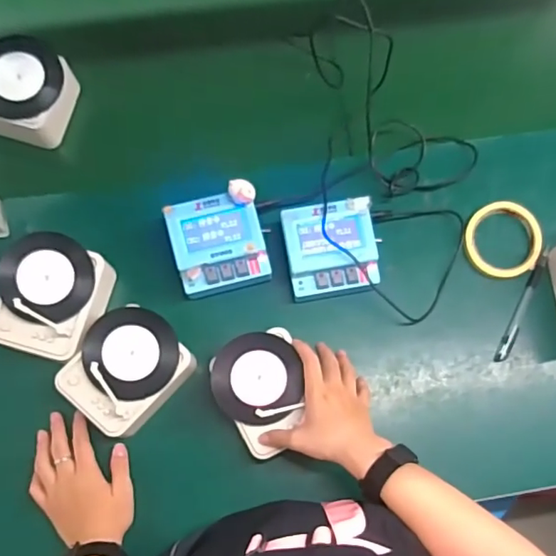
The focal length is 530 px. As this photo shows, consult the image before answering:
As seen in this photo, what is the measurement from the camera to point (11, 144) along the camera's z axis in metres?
0.752

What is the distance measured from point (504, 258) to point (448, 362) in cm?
14.8

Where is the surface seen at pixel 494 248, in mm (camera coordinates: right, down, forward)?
(270, -26, 651)

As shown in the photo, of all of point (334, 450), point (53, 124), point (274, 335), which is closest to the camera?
point (334, 450)

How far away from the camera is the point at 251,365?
0.575m

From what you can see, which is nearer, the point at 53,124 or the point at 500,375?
the point at 500,375

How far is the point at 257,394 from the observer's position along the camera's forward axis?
56.1 centimetres

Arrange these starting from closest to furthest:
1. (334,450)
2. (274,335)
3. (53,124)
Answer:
(334,450)
(274,335)
(53,124)

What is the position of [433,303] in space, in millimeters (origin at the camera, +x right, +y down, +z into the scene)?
(192, 39, 630)

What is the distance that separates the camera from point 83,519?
1.740ft

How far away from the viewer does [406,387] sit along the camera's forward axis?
1.986 feet

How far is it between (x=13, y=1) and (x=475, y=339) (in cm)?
81.4

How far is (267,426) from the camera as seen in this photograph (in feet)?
1.799

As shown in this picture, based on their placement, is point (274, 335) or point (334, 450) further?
point (274, 335)

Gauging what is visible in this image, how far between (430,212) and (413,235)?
0.037 m

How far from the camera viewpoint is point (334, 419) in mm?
502

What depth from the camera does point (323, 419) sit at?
50.1 centimetres

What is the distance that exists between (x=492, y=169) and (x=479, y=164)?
1.8 centimetres

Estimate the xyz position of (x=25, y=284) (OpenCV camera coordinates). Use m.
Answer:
(-0.268, 0.019, 0.609)

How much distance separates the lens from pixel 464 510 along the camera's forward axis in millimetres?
401

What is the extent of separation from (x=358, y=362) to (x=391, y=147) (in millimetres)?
273

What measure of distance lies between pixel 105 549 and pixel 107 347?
0.699 feet

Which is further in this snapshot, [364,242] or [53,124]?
[53,124]
